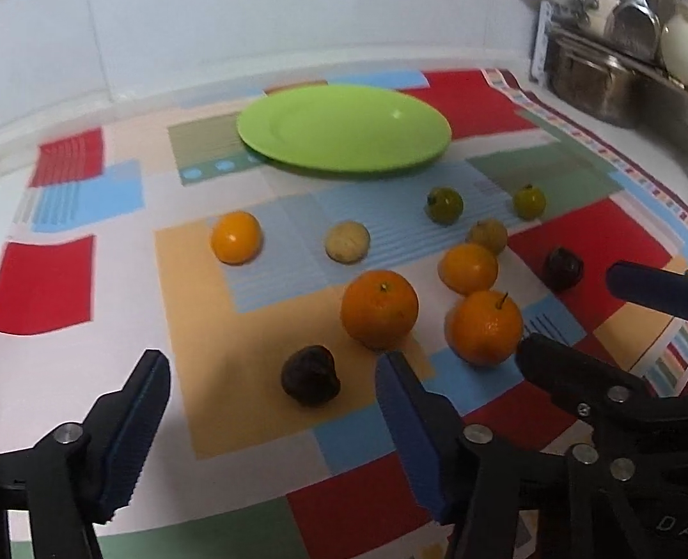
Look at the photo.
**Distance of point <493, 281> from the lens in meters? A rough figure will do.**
0.23

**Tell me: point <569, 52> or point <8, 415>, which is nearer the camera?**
point <8, 415>

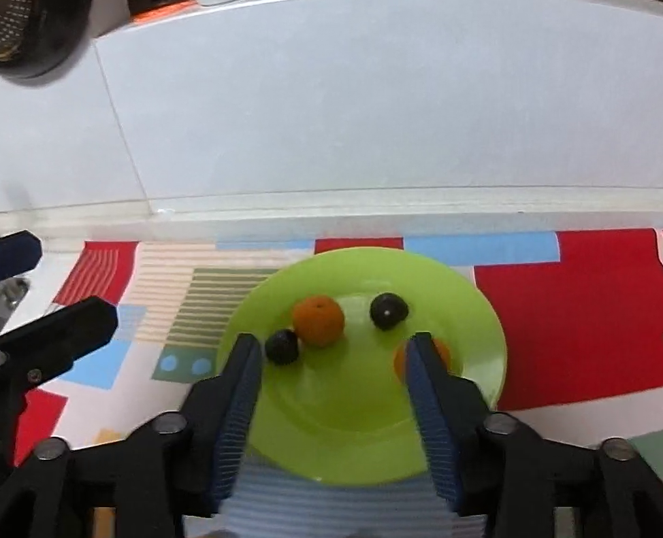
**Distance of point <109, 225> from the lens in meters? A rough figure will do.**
0.44

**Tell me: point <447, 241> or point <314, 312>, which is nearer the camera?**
point <314, 312>

